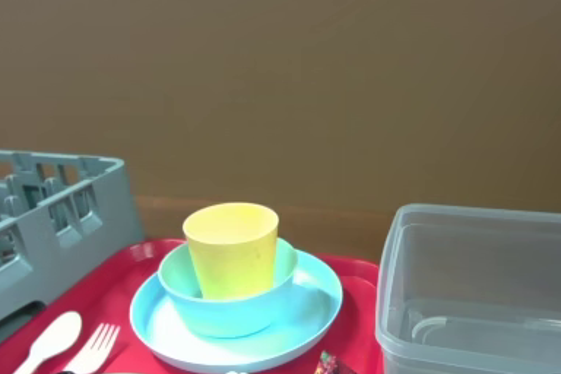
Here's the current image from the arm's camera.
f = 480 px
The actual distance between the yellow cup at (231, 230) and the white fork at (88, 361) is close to 15 centimeters.
